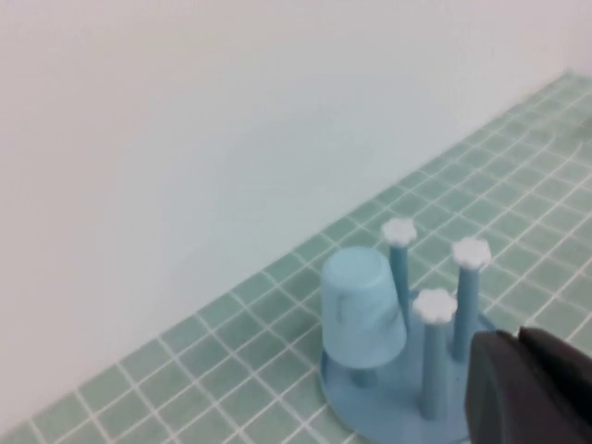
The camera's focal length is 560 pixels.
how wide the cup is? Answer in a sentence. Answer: It measures about 6.6 centimeters.
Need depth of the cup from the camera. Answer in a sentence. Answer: That's 46.1 centimeters.
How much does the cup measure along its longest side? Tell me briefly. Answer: Looks like 10.5 centimeters.
